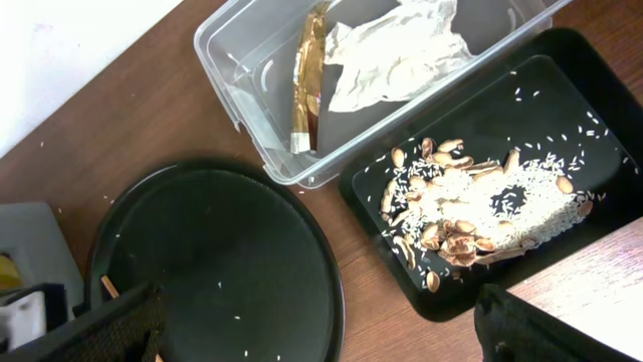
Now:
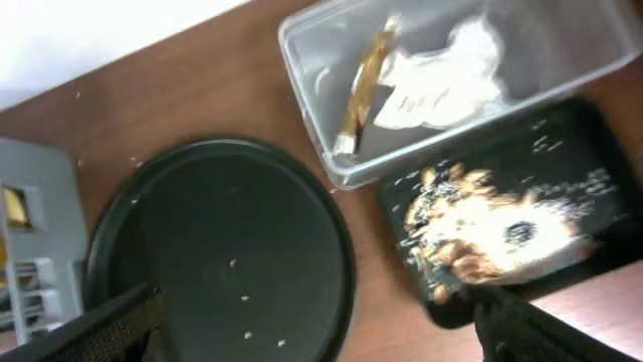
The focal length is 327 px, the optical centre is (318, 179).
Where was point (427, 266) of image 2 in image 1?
[414, 254]
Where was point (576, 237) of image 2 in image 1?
[577, 193]
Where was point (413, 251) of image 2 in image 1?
[397, 240]
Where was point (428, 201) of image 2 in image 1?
[404, 183]
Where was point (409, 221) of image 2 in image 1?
[387, 209]
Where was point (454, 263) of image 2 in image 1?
[442, 246]
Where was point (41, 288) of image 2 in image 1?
hidden
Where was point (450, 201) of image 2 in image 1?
[428, 179]
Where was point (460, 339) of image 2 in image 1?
[460, 325]
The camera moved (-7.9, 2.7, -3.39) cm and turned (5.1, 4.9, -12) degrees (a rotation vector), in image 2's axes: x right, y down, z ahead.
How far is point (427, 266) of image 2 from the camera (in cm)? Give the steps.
In image 1: (414, 254)
Lens distortion: small
Without the rotation = (414, 254) rotated by (-5.1, -4.9, 12) degrees = (366, 299)
Parallax in x = 366 − 427 = -61 px
Pixels from centre = 366 − 318 = 48 px
Depth = (focal length × move right − pixels from centre × move ahead) / parallax = (327 × (-7.9) − 48 × (-3.39)) / (-61) = (-2583.3 − (-162.72)) / (-61) = -2420.58 / (-61) = 39.7 cm
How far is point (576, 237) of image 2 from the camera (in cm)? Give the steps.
In image 1: (577, 193)
Lens distortion: small
Without the rotation = (577, 193) rotated by (-5.1, -4.9, 12) degrees = (527, 269)
Parallax in x = 527 − 576 = -49 px
Pixels from centre = 527 − 318 = 209 px
Depth = (focal length × move right − pixels from centre × move ahead) / parallax = (327 × (-7.9) − 209 × (-3.39)) / (-49) = (-2583.3 − (-708.51)) / (-49) = -1874.79 / (-49) = 38.3 cm
